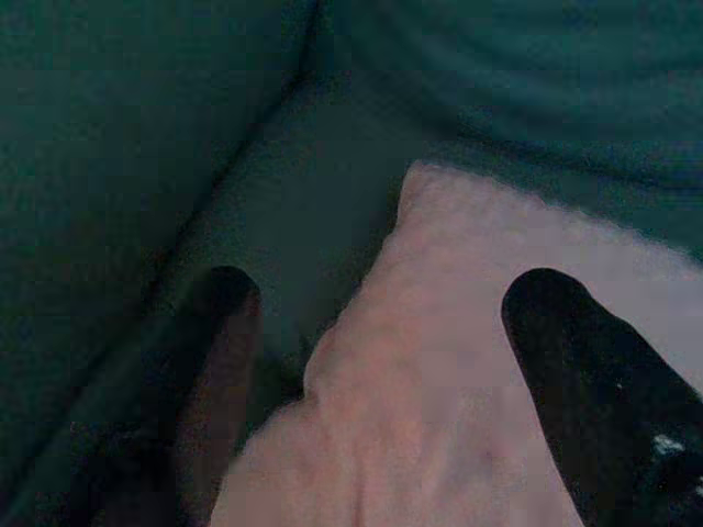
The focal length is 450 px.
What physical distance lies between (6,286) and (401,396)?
0.531ft

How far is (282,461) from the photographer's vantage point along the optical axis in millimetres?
173

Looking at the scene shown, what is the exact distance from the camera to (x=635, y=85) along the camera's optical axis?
32.7cm

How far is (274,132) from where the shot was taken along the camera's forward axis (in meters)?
0.339

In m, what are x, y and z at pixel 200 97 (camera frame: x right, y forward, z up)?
(-0.089, 0.255, 0.096)

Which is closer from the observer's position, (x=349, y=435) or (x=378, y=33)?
(x=349, y=435)

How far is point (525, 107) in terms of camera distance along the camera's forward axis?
346 mm

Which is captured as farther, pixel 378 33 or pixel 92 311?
pixel 378 33

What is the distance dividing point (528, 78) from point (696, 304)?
0.212 metres

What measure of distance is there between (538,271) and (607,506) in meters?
0.046

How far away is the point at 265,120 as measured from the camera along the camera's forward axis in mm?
345

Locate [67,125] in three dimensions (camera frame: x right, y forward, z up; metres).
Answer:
(-0.125, 0.190, 0.060)

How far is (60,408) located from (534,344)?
217mm

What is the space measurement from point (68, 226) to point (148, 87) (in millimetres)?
81

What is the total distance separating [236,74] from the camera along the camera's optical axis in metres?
0.283

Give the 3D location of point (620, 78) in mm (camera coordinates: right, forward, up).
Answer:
(198, 326, 137)

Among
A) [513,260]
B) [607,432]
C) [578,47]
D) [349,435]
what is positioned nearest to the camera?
[607,432]

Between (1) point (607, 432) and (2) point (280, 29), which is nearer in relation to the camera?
(1) point (607, 432)

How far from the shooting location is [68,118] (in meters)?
0.191

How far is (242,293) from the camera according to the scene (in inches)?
3.63

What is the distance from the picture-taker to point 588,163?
367 millimetres

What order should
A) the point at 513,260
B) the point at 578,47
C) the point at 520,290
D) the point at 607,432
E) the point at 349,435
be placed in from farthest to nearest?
the point at 578,47 > the point at 513,260 > the point at 349,435 > the point at 520,290 > the point at 607,432

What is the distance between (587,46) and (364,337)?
10.96 inches
